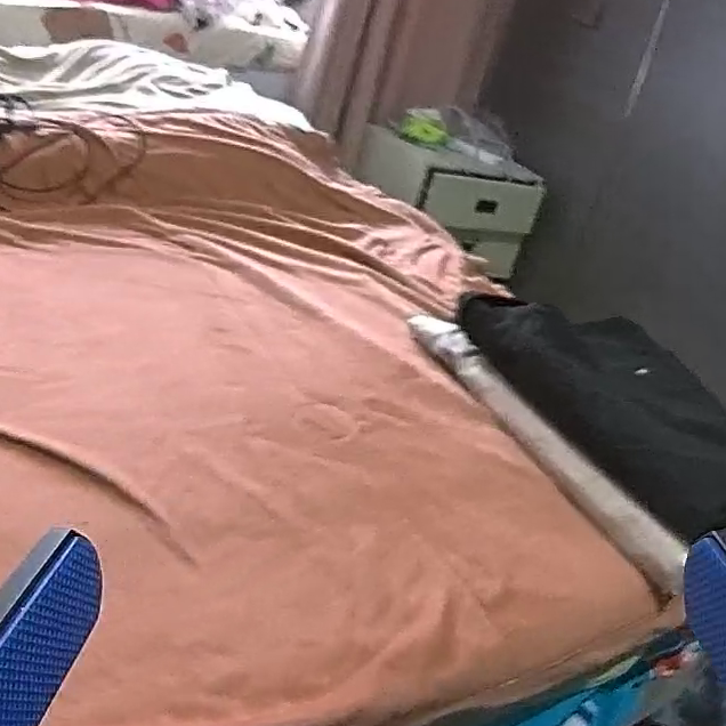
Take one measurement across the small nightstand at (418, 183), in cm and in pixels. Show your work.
Actual size ~ 56.4 cm
Opposite edges: (359, 158), (529, 230)
Size in pixels = sqrt((529 - 359)**2 + (230 - 158)**2) = 185 px
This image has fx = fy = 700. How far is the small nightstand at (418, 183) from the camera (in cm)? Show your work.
Depth = focal length * actual size / size in pixels = 700 * 56.4 / 185 = 213.4 cm
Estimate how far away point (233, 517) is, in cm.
47.7
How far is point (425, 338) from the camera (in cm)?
83.5
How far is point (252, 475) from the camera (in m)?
0.53
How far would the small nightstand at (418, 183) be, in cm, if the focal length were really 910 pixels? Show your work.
Depth = focal length * actual size / size in pixels = 910 * 56.4 / 185 = 277.4 cm
